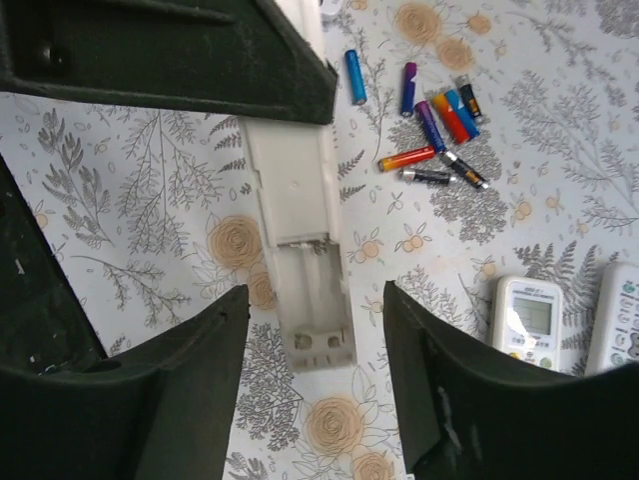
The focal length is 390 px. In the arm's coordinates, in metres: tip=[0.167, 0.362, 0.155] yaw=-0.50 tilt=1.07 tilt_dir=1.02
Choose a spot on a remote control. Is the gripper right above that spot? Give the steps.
Remote control: at (615, 332)
Going straight down, the gripper lands at: (316, 294)
Offset right in the image ≈ 0.229 m
Offset up in the image ≈ -0.019 m
Image right, in the arm's axes = (cos(yaw), sin(yaw)) = (cos(-0.50), sin(-0.50)) = (0.878, -0.479)
Image up, in the arm's axes = (-sin(yaw), cos(yaw)) = (0.479, 0.878)
Move = offset right × image right + offset up × image up = 0.229 × (0.878, -0.479) + (-0.019) × (0.479, 0.878) = (0.192, -0.126) m
Goal = tip + move = (0.167, 0.362) + (0.192, -0.126) = (0.359, 0.236) m
Distance to move = √(0.192² + (-0.126)²) = 0.230 m
Lined up (within 0.02 m)? 0.230 ≥ 0.02, so no
